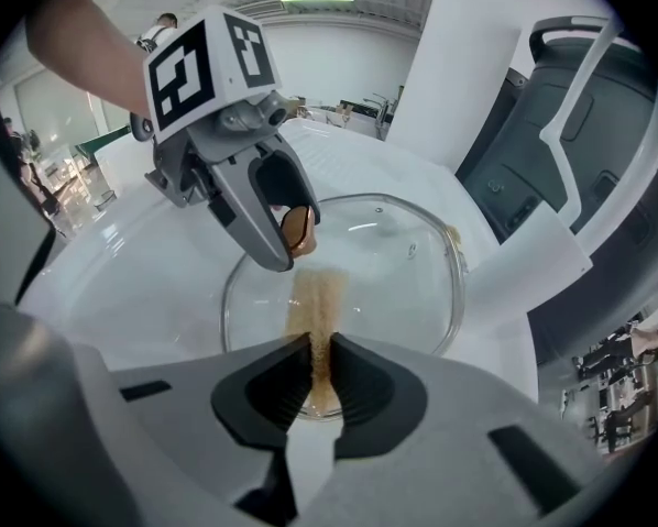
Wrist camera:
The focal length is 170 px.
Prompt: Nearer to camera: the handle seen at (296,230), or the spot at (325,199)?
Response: The handle seen at (296,230).

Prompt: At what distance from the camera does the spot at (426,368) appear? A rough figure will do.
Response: Estimated at 0.06 m.

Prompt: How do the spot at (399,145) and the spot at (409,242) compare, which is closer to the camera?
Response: Should be the spot at (409,242).

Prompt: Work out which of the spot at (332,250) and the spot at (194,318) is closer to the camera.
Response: The spot at (194,318) is closest.

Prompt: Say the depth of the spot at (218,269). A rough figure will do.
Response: Looks like 0.25 m.

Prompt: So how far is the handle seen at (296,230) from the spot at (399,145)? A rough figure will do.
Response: I get 0.50 m.

